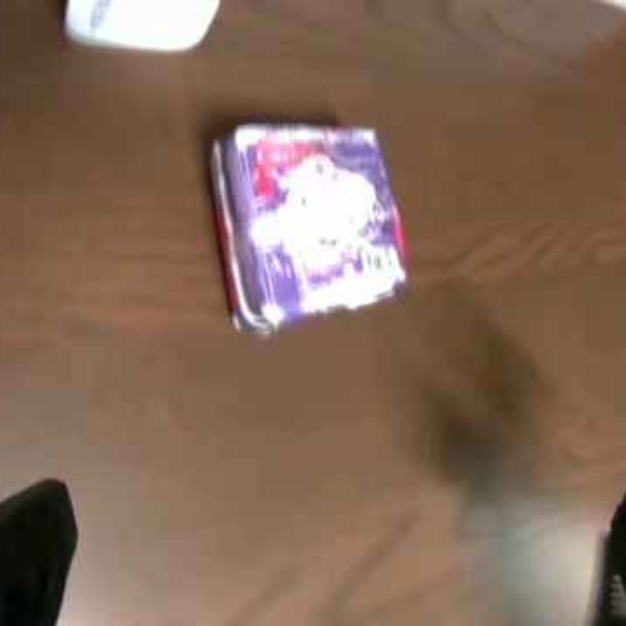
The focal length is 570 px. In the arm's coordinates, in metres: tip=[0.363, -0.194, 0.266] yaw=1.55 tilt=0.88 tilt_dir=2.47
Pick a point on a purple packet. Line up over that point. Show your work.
Purple packet: at (310, 225)
Spot straight below the gripper: (45, 452)
Gap right in the image ≈ 0.125 m
Gap up in the image ≈ 0.141 m
Image right, in the arm's axes = (cos(yaw), sin(yaw)) = (cos(1.55), sin(1.55)) = (0.021, 1.000)
Image up, in the arm's axes = (-sin(yaw), cos(yaw)) = (-1.000, 0.021)
Move = gap right × image right + gap up × image up = 0.125 × (0.021, 1.000) + 0.141 × (-1.000, 0.021) = (-0.138, 0.128) m
Goal = tip + move = (0.363, -0.194) + (-0.138, 0.128) = (0.225, -0.066) m
Distance to move = √((-0.138)² + 0.128²) = 0.188 m
Lined up before the move (within 0.02 m)? 0.188 ≥ 0.02, so no
